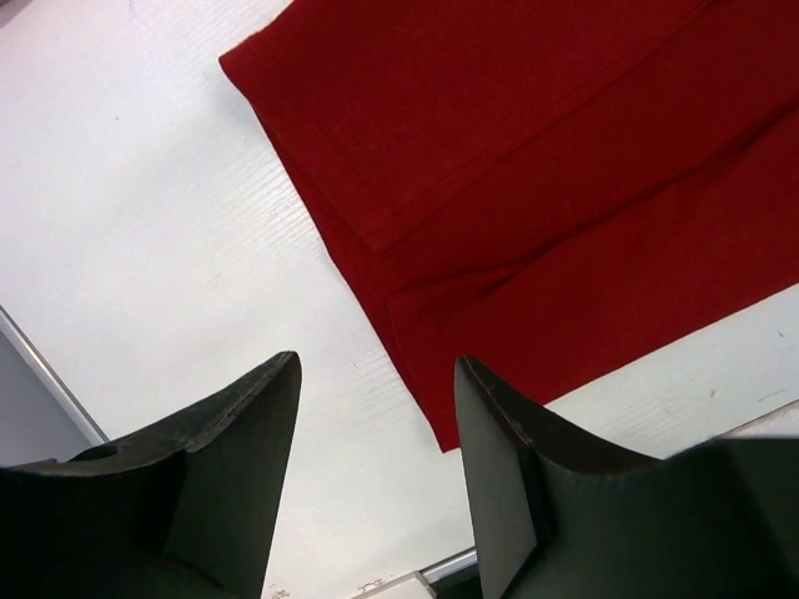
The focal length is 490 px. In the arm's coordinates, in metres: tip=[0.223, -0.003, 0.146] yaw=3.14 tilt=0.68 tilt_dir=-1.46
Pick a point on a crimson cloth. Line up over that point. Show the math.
Crimson cloth: at (547, 187)
Going straight down, the gripper lands at: (406, 289)
Offset right in the picture ≈ 0.074 m
Offset up in the picture ≈ 0.056 m
Picture right, in the arm's axes = (cos(yaw), sin(yaw)) = (cos(3.14), sin(3.14)) = (-1.000, 0.002)
Picture up, in the arm's axes = (-sin(yaw), cos(yaw)) = (-0.002, -1.000)
Move = offset right * picture right + offset up * picture up = 0.074 * (-1.000, 0.002) + 0.056 * (-0.002, -1.000) = (-0.074, -0.056) m
New position = tip + move = (0.223, -0.003) + (-0.074, -0.056) = (0.149, -0.059) m
Length of the move = sqrt((-0.074)^2 + (-0.056)^2) = 0.093 m
Lined up to begin with (within 0.02 m)? 0.093 >= 0.02, so no
